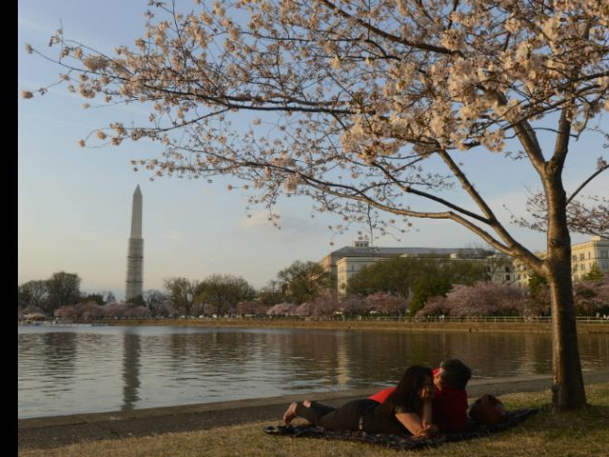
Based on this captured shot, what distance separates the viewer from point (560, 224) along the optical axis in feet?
22.1

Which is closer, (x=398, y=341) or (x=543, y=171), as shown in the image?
(x=543, y=171)

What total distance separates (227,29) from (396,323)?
4837 cm

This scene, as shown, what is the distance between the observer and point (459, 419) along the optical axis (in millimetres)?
5503

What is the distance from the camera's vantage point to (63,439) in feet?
20.8

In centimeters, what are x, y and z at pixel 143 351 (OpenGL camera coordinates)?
(-708, -543, -2645)

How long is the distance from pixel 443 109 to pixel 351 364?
14645 millimetres

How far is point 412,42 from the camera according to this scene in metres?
5.73

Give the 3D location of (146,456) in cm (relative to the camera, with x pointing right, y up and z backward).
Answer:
(-134, -194, -510)

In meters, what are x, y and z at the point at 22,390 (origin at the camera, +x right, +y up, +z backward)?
(-6.22, -3.57, -13.31)

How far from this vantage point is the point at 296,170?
25.5ft

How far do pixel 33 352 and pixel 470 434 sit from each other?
2482 cm

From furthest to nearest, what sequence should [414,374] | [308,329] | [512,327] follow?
[308,329] → [512,327] → [414,374]

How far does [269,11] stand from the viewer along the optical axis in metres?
6.62

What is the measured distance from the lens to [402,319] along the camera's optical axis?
59.1 metres

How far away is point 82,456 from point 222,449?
121 cm

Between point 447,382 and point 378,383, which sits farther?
point 378,383

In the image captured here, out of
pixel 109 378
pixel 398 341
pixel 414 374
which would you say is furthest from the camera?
pixel 398 341

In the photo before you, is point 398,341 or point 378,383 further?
point 398,341

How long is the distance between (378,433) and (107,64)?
16.5 feet

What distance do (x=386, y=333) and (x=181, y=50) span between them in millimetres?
41300

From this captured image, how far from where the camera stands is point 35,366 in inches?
771

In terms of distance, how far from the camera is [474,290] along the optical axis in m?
52.3
